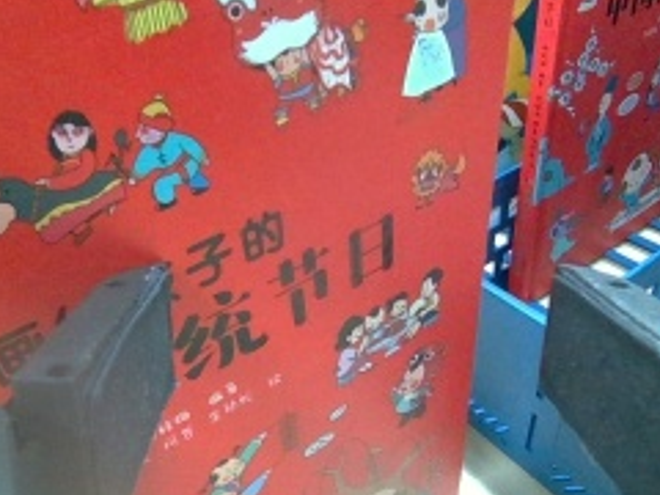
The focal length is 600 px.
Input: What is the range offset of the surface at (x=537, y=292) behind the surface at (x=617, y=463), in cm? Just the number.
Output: 25.9
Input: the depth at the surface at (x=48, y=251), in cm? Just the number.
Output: 9.9
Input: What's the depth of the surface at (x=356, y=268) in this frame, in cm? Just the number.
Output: 15.1
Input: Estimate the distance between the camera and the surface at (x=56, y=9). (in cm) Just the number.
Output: 8.7
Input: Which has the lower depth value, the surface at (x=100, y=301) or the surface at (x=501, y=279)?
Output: surface at (x=100, y=301)
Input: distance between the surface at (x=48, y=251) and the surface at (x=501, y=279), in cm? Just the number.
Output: 28.0
